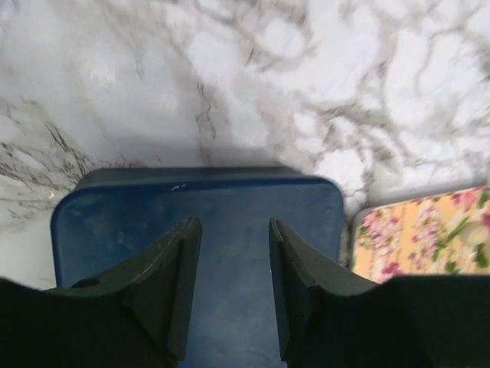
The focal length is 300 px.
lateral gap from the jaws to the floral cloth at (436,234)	22.6 centimetres to the right
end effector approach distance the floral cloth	9.8 centimetres
